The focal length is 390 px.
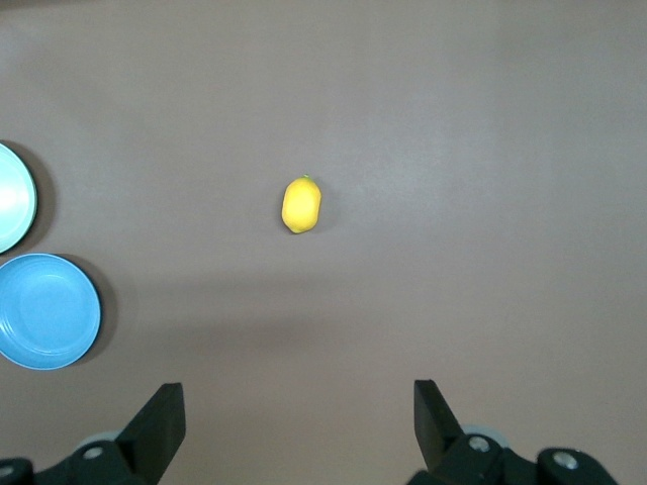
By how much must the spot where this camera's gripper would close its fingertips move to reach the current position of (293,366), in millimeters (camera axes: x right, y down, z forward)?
(-44, 149, 504)

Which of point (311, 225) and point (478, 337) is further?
point (478, 337)

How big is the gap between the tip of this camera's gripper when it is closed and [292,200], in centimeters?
44.3

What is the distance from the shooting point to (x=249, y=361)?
0.669m

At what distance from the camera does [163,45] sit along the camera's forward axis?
0.634 meters

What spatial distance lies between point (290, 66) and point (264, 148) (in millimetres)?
138

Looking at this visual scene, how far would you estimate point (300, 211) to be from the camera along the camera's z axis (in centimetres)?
58.7

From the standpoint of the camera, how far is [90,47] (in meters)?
0.636

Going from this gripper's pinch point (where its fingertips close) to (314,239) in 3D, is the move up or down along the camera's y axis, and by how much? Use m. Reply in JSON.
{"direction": "up", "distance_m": 0.067}

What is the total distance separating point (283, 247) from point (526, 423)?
1.687 feet

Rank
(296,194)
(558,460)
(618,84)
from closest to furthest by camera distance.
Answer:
(558,460), (296,194), (618,84)

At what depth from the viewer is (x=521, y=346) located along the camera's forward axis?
2.154 ft

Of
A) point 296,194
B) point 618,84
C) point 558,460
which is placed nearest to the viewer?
point 558,460

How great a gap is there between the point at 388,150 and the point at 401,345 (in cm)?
32.6

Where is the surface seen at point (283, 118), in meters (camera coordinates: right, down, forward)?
(-0.069, -0.205, 0.638)

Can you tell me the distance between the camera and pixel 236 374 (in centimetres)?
67.1

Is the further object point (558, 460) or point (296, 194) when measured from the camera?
point (296, 194)

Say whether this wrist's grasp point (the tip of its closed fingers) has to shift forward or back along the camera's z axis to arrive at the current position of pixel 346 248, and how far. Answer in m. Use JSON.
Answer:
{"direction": "forward", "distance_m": 0.487}

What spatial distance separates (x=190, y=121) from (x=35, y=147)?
0.266 m

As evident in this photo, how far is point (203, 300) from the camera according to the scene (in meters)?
0.663

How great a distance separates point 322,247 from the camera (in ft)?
2.139

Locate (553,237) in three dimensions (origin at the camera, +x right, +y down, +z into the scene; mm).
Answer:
(376, -10, 642)

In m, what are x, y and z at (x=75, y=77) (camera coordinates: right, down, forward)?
(-0.414, -0.276, 0.640)

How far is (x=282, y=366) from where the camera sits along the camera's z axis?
0.668 meters

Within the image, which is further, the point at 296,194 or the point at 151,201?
the point at 151,201

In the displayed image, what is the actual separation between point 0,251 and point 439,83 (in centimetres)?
76.2

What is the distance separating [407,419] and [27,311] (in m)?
0.676
